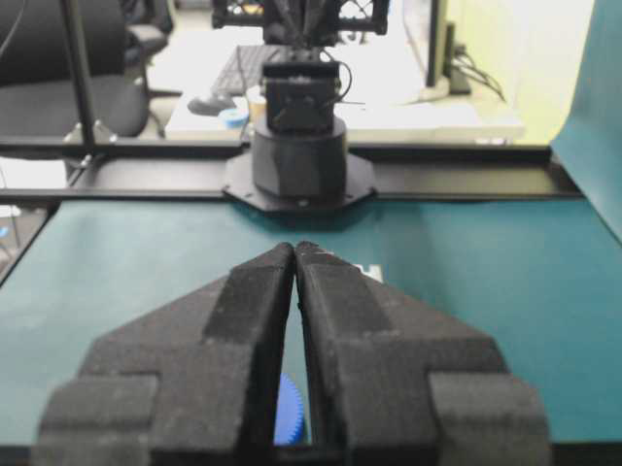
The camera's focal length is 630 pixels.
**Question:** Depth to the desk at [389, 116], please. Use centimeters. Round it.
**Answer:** Its depth is about 115 cm.

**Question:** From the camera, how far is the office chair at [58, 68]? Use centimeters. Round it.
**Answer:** About 193 cm from the camera.

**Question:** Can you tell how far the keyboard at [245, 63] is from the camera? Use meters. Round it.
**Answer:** I'd say 1.44 m.

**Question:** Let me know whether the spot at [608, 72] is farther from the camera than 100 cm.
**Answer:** no

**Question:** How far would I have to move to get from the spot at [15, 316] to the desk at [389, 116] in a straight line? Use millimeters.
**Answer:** My estimate is 750 mm.

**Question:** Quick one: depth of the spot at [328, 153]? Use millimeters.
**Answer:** Depth: 730 mm.

